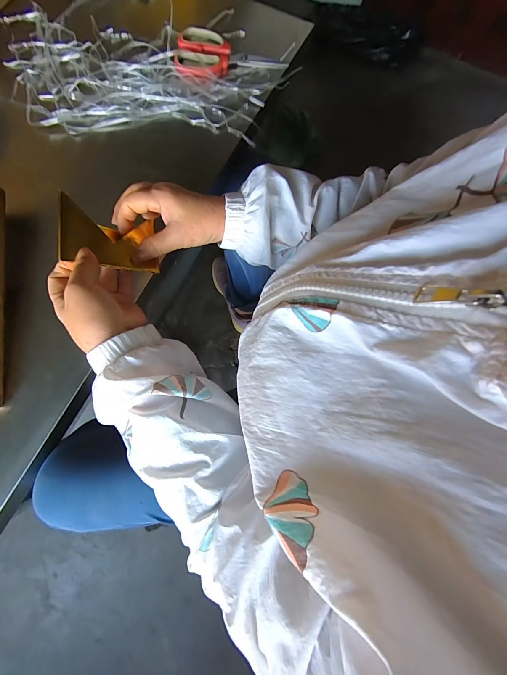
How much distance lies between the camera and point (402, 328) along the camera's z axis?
0.438ft

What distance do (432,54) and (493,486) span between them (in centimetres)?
149.5

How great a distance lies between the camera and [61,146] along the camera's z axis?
1.294 feet

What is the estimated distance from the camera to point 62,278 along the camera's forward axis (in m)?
0.264

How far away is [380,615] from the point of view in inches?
3.50

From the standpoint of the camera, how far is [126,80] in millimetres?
398

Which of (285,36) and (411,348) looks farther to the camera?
(285,36)

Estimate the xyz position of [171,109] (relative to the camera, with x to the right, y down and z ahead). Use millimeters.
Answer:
(-131, -363, 402)

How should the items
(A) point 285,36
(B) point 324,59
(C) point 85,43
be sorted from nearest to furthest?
1. (C) point 85,43
2. (A) point 285,36
3. (B) point 324,59

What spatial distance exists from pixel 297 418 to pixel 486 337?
90mm

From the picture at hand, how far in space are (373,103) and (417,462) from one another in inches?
49.85

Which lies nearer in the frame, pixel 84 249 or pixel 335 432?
pixel 335 432

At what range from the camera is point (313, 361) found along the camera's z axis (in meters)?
0.162

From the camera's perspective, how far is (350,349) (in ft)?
0.505

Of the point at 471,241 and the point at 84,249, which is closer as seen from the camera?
the point at 471,241

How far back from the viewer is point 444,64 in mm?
960

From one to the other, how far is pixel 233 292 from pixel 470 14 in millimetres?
1267

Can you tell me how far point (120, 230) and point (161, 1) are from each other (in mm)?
519

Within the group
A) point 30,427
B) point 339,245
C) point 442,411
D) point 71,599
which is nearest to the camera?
point 442,411

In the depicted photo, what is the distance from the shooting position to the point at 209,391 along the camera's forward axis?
25.3 centimetres

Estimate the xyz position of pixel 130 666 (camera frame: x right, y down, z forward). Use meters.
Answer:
(-0.302, 0.784, 0.729)

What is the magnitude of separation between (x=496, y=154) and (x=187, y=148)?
397 mm

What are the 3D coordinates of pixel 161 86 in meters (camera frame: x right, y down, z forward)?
(-0.147, -0.401, 0.398)
